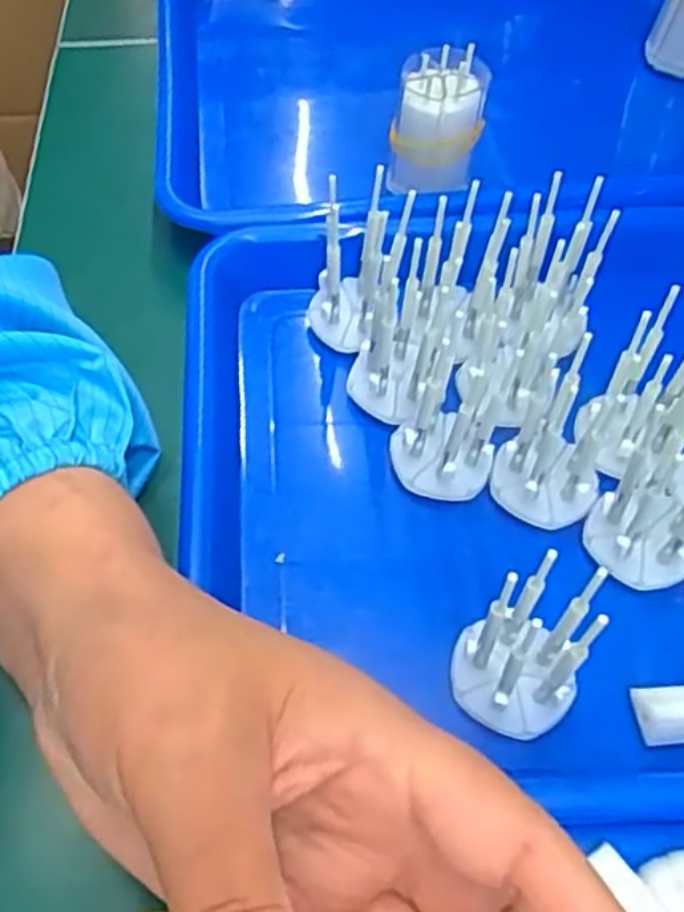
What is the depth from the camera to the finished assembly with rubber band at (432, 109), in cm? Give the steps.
Edges: (445, 44), (427, 192)
Real size across the line of sight: about 6.8 cm
Size in pixels = sqrt((445 - 427)^2 + (192 - 44)^2) = 149 px
Focal length: about 840 px
Distance from the camera = focal length * real size / size in pixels = 840 * 6.8 / 149 = 38.3 cm
